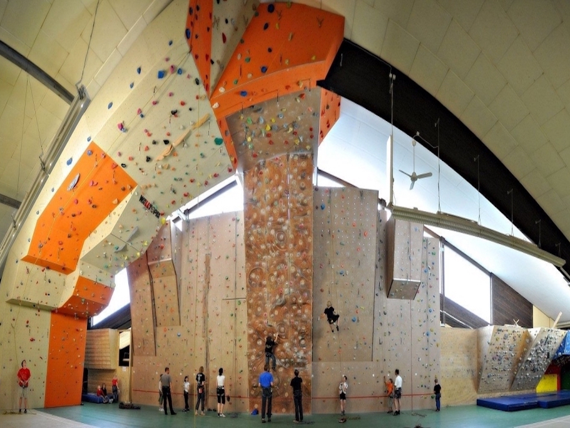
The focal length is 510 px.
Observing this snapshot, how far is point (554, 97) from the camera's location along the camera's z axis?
768 cm

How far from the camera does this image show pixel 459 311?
59.0 feet

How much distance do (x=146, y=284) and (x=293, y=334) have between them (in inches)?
195

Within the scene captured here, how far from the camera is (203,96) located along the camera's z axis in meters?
8.87

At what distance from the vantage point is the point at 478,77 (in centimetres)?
821

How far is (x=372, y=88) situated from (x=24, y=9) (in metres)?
6.17

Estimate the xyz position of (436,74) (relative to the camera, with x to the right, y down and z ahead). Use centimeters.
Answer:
(258, -237, 870)

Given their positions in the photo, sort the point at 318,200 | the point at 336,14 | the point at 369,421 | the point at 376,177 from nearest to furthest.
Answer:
1. the point at 336,14
2. the point at 369,421
3. the point at 318,200
4. the point at 376,177

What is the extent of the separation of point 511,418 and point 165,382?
7.68 m

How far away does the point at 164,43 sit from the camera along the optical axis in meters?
8.09

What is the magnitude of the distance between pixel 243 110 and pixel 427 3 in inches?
158

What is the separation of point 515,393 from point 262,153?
10990 mm

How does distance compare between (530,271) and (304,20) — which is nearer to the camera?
(304,20)

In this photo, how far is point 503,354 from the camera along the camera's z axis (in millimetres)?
14840

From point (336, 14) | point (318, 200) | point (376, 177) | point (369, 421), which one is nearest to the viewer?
point (336, 14)

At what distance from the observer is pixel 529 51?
7.23m

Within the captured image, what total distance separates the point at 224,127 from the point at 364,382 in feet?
23.2

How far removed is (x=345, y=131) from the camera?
13478mm

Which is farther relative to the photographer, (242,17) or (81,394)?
(81,394)

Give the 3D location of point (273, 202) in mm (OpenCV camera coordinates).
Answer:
(-274, -274, 11798)

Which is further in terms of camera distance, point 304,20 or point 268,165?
point 268,165

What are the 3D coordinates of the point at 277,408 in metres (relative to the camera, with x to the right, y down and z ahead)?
(-0.17, 4.39, 11.55)

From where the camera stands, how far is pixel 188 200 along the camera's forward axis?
11.4m
